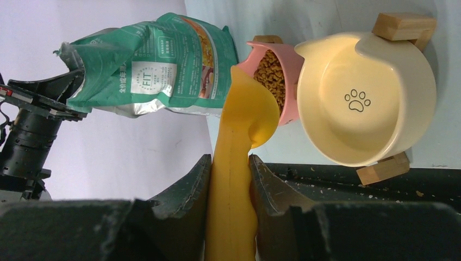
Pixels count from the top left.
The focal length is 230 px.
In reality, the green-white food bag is 5.7 inches wide.
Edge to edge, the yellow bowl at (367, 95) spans 5.0 inches.
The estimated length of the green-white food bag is 12.2 inches.
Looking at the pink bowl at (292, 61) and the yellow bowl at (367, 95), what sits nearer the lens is the yellow bowl.
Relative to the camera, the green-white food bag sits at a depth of 13.8 inches.
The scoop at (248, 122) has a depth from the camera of 6.4 inches.
